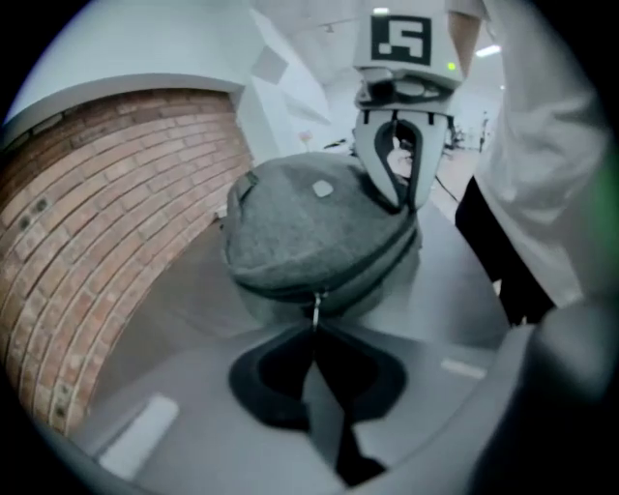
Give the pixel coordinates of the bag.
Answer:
(310,228)

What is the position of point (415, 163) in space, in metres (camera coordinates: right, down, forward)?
(0.095, -0.076, 0.103)

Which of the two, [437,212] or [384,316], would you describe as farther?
[437,212]

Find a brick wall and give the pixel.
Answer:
(116, 214)

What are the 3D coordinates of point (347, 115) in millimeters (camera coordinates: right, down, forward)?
(971, -3426, 2909)

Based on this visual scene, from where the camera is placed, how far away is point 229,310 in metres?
0.194

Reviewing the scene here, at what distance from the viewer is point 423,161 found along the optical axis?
0.325 ft

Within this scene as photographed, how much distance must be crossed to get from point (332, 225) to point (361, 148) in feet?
0.278

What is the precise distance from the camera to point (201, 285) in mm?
260

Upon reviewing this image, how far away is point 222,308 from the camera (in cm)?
19.9

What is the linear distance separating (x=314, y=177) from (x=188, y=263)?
0.440m

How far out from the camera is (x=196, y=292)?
24.8 cm

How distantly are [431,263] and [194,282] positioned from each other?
44.4 centimetres

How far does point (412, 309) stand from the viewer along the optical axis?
127 mm

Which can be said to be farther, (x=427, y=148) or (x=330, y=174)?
(x=330, y=174)

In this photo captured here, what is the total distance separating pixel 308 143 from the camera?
139.3 cm

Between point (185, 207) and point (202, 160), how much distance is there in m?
0.249

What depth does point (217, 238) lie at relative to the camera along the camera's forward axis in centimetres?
43.1

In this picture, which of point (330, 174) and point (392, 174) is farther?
point (330, 174)
